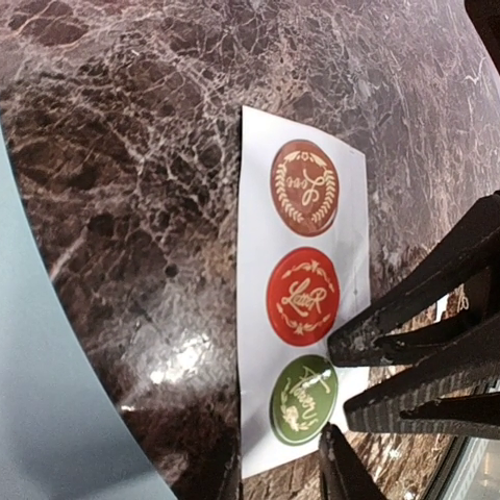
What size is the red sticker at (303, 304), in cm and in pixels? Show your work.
Physical size ≈ 3.2 cm
Opposite edges: (303, 248), (303, 345)
Size in the image = 345 - 248 = 97 px
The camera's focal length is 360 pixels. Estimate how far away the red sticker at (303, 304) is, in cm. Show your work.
Distance = focal length · physical size / size in the image = 360 · 3.2 / 97 = 11.9 cm
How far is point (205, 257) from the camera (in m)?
0.093
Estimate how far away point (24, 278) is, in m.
0.060
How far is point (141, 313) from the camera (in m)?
0.080
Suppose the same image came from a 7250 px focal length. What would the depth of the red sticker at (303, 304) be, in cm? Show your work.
Distance = focal length · physical size / size in the image = 7250 · 3.2 / 97 = 239.2 cm
